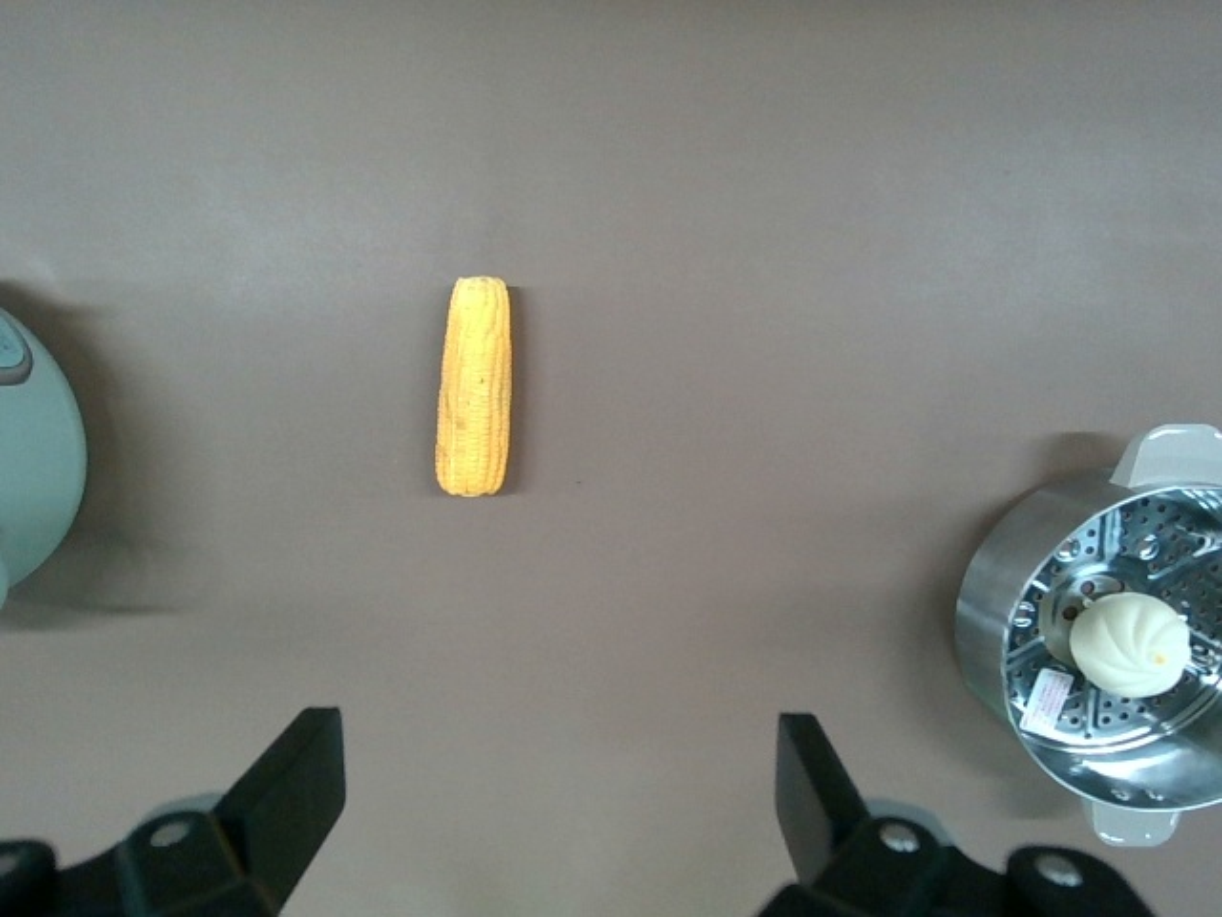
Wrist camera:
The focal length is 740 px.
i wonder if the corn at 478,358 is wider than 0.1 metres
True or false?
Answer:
false
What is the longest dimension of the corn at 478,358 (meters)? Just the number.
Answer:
0.152
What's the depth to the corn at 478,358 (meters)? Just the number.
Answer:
0.507
